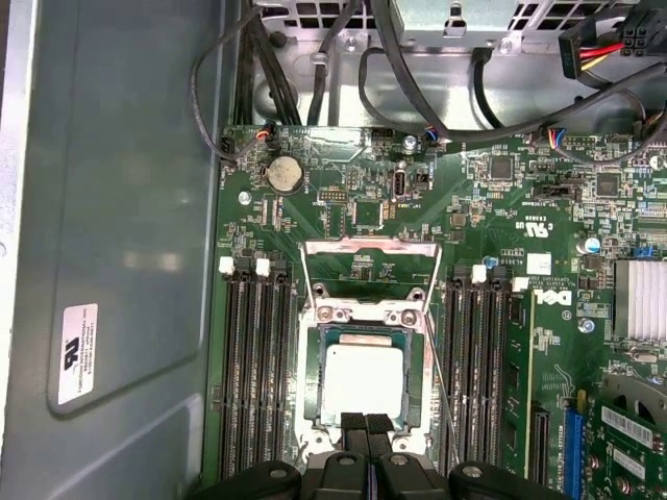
Operator: 4 inches: is the spot at pixel <595, 379> farther than that from the camera? Yes or no?
Robot: Yes
Operator: Camera distance of the cpu cover at <416, 386> (inches)? Reply in plain English.
Robot: Around 9.0 inches.
Operator: Depth ordering question: the spot at pixel <183, 279> in front of the spot at pixel <141, 133> relative to the camera? Yes or no?
Robot: No
Operator: how much farther is the spot at pixel <311, 307> compared to the spot at pixel <136, 257>
Answer in inches. Reply in plain English.
Robot: Depth difference is 2.7 inches.
Operator: How far is the cpu cover at <416, 386> located from the spot at pixel <311, 307> (inches)? Reply in plain English.
Robot: Straight line: 2.9 inches.
Operator: depth check: the spot at pixel <476, 36> beyond the spot at pixel <325, 85>? Yes or no?
Robot: No
